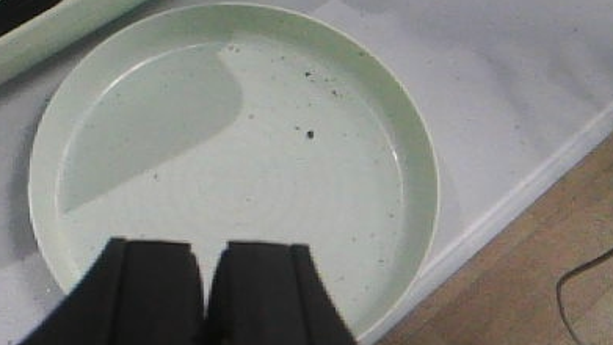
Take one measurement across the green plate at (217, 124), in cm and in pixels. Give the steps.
Physical span: about 18.4 cm
Edge pixels: (39, 127), (437, 193)
Span in the image = sqrt((437 - 39)^2 + (193 - 127)^2) = 403 px
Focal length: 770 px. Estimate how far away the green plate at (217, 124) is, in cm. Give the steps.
Distance from the camera = focal length * physical span / span in the image = 770 * 18.4 / 403 = 35.2 cm
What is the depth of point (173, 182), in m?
0.362
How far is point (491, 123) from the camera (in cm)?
38.6
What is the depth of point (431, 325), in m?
1.046
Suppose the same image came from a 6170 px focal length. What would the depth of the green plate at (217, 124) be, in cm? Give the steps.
Distance from the camera = focal length * physical span / span in the image = 6170 * 18.4 / 403 = 281.7 cm
